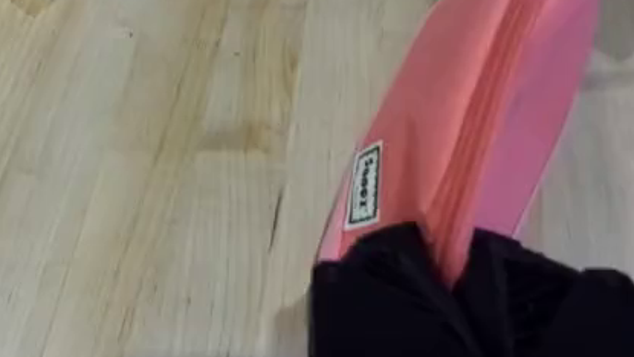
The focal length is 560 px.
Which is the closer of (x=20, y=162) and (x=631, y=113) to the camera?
(x=20, y=162)

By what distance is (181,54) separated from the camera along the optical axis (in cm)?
31.3

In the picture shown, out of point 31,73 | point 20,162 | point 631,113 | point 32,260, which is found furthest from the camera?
point 631,113

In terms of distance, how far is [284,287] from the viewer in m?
0.26

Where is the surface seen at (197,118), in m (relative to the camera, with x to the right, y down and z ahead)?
(-0.064, -0.032, 0.297)

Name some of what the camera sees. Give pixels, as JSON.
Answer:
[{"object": "pink fabric", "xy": [488, 99]}]

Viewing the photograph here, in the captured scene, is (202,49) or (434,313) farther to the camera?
(202,49)

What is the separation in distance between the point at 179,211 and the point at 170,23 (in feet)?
0.39

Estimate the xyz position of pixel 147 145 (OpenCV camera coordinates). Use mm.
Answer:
(-88, -17, 287)

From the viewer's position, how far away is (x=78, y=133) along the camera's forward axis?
0.940 feet

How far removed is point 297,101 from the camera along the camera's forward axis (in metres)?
0.31

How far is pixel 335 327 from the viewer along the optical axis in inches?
4.48

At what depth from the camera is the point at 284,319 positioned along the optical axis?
0.25 metres

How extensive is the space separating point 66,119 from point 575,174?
0.27m

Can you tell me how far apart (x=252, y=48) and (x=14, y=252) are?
0.540 feet

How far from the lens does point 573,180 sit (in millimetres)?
300

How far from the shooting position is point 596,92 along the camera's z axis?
328 millimetres

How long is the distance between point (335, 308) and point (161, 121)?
0.667 ft
